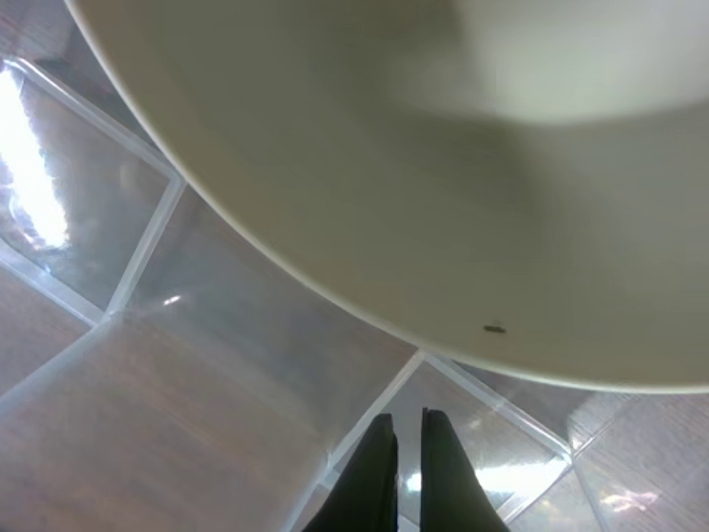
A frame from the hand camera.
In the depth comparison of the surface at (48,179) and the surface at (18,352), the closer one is the surface at (48,179).
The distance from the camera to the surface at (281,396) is 19.4 cm.
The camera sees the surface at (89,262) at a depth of 19.5 cm.
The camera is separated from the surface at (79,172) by 18.4 cm.
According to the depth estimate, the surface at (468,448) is 18.1 cm from the camera.
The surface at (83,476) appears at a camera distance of 23.2 cm.
